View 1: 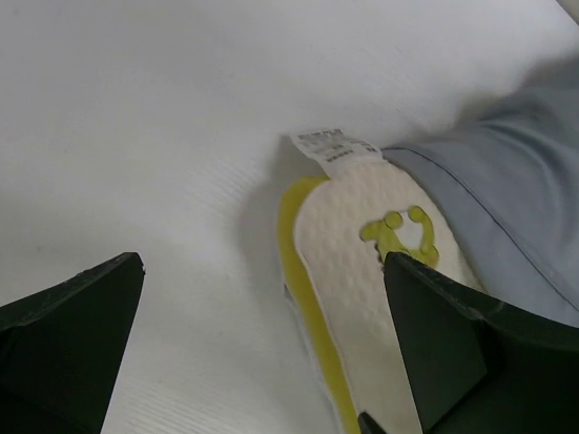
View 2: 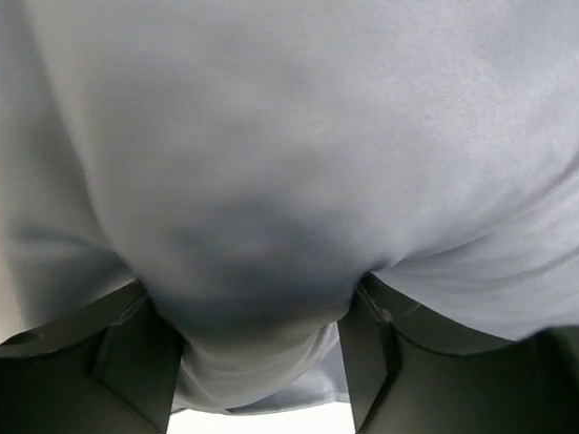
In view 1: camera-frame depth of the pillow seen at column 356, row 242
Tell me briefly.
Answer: It's 26.7 centimetres away.
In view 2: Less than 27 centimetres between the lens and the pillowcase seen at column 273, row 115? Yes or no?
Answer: Yes
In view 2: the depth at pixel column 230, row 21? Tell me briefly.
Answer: It's roughly 11.1 centimetres from the lens.
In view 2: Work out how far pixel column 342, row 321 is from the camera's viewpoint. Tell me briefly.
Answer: The camera is 12.7 centimetres from pixel column 342, row 321.
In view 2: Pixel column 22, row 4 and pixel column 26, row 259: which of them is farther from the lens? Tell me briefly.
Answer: Pixel column 26, row 259 is farther.
